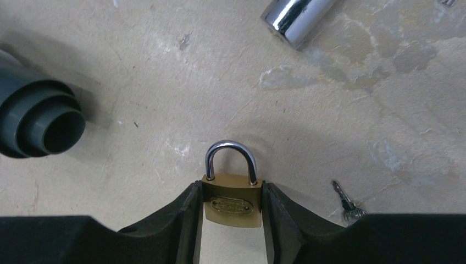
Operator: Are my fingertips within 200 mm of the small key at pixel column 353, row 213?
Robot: yes
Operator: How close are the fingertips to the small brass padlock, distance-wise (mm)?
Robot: 10 mm
